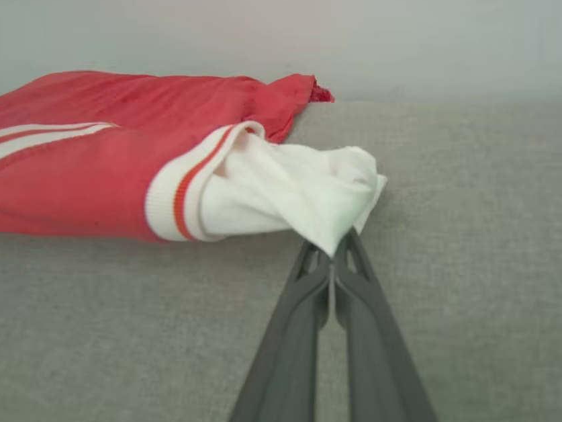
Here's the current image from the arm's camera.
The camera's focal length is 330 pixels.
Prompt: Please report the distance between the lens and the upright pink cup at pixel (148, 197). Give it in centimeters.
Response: Not in this picture

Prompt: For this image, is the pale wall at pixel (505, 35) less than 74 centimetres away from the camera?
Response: Yes

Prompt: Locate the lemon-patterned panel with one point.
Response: No lemon-patterned panel in this image

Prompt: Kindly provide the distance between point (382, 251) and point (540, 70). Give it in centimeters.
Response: 34.1

